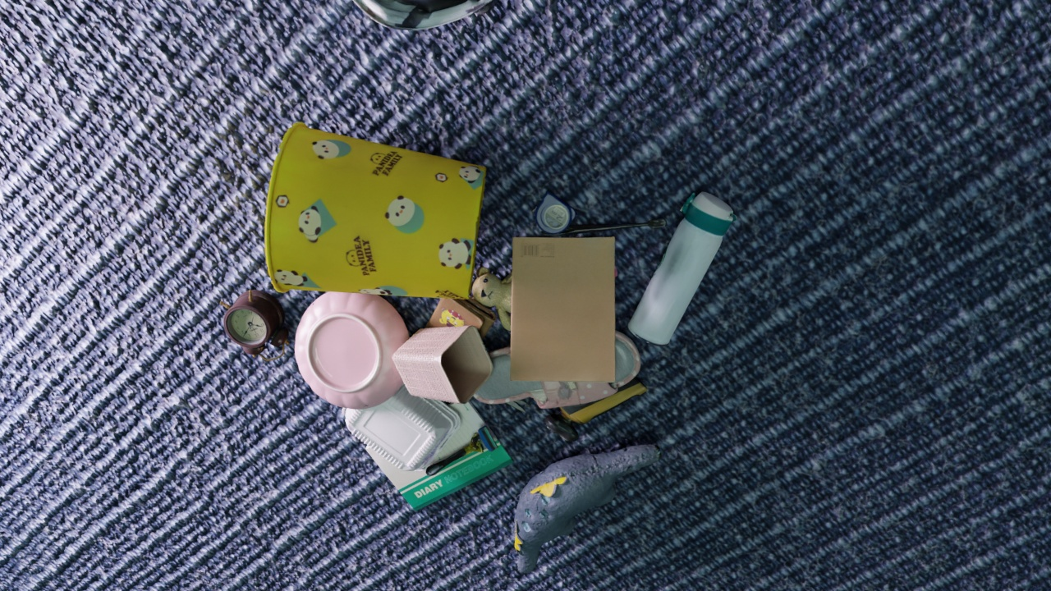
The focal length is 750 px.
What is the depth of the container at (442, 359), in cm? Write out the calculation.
Opposite edges: (393, 361), (491, 362)
Real span parallel to the image plane ≈ 14.5 cm
Span in pixels = sqrt((491 - 393)^2 + (362 - 361)^2) = 98 px
Depth = focal length * real span / span in pixels = 750 * 14.5 / 98 = 111.0 cm
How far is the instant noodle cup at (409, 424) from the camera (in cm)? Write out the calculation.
Opposite edges: (346, 409), (425, 467)
Real span parallel to the image plane ≈ 15.9 cm
Span in pixels = sqrt((425 - 346)^2 + (467 - 409)^2) = 98 px
Depth = focal length * real span / span in pixels = 750 * 15.9 / 98 = 121.7 cm
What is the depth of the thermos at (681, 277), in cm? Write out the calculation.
Opposite edges: (717, 196), (641, 338)
Real span parallel to the image plane ≈ 22.9 cm
Span in pixels = sqrt((717 - 641)^2 + (338 - 196)^2) = 161 px
Depth = focal length * real span / span in pixels = 750 * 22.9 / 161 = 106.7 cm
